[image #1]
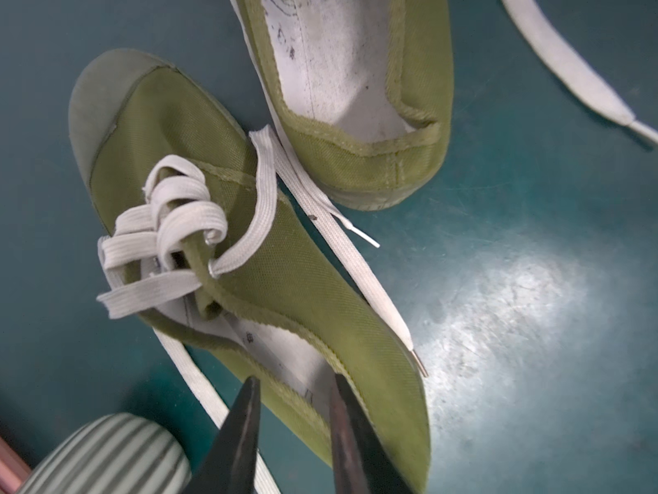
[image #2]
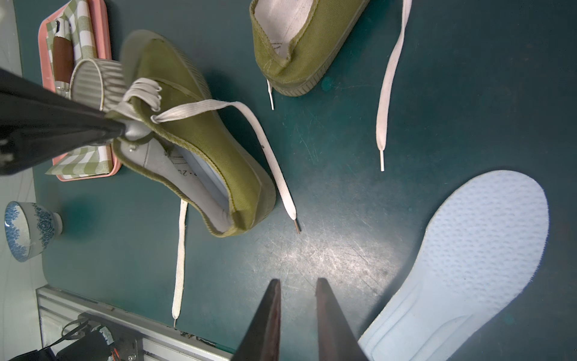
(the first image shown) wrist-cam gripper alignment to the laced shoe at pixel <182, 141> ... 2.3 inches to the left, 2.6 inches up
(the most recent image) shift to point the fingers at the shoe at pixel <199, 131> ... 3.7 inches to the left, 1.4 inches up
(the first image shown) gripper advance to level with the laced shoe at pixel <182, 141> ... 3.3 inches
